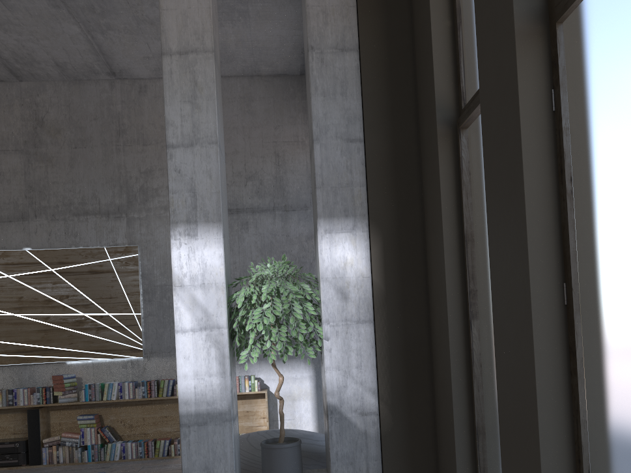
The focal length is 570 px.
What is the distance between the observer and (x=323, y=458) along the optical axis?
5216 mm

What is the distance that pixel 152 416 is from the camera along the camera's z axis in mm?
7465

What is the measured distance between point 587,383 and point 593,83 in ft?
4.26

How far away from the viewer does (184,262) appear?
14.6 feet

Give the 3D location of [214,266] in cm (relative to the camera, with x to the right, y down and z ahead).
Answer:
(-78, 24, 446)

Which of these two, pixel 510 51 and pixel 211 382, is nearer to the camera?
pixel 510 51

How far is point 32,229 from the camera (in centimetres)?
781

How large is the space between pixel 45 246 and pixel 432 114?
18.8 ft

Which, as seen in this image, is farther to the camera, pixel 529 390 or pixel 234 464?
pixel 234 464

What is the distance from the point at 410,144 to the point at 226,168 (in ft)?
12.9

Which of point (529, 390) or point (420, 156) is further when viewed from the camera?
point (420, 156)

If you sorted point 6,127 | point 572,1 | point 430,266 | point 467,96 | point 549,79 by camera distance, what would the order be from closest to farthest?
1. point 572,1
2. point 549,79
3. point 467,96
4. point 430,266
5. point 6,127

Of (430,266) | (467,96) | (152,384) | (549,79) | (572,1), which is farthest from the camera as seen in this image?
(152,384)

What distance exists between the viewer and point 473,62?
4.02 meters

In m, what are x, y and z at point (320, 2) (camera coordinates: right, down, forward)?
(0.04, -1.84, 4.86)

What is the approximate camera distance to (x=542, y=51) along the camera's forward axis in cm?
284

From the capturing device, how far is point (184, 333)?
4365mm

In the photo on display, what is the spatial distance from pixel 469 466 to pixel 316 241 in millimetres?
2092

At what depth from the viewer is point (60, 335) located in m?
7.52

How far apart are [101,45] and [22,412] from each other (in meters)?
4.78

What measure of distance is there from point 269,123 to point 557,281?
240 inches

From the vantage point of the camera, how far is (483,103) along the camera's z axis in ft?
10.7

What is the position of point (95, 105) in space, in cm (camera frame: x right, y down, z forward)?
(-299, -174, 813)
